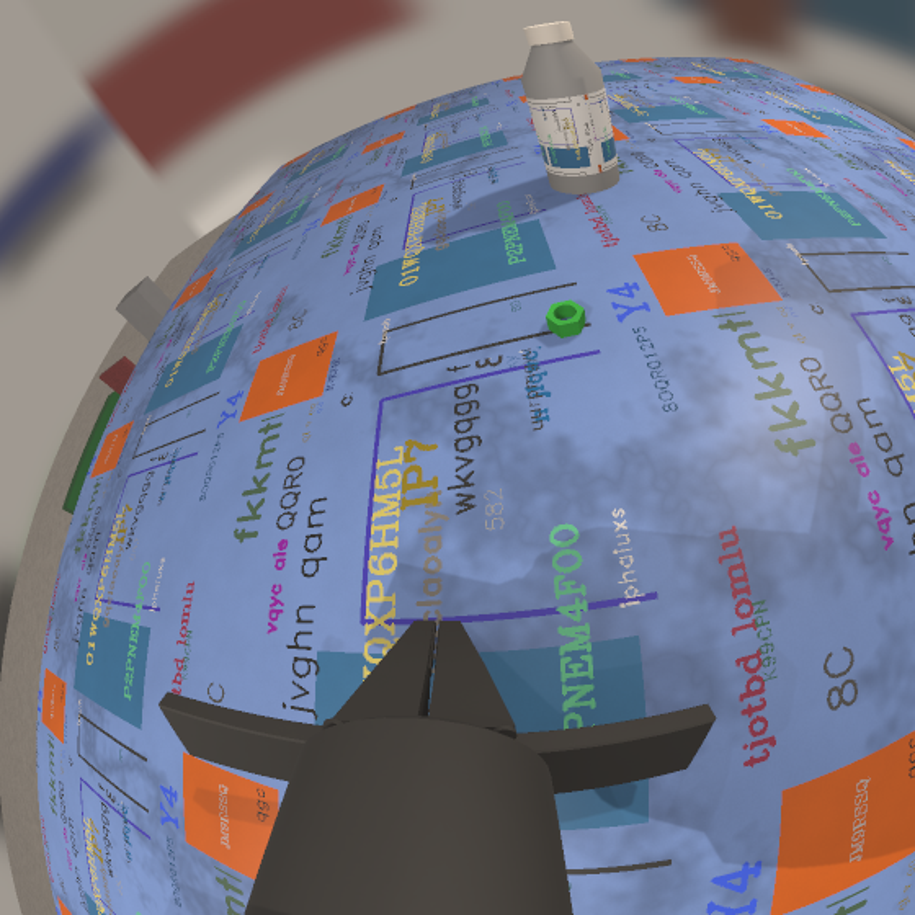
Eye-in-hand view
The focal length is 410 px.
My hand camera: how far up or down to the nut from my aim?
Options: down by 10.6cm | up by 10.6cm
up by 10.6cm
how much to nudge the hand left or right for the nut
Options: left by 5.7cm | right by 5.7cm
right by 5.7cm
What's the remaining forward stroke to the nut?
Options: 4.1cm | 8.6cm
8.6cm
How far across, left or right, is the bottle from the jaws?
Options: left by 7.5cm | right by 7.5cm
right by 7.5cm
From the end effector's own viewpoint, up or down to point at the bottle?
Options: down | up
up
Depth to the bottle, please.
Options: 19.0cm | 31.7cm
19.0cm
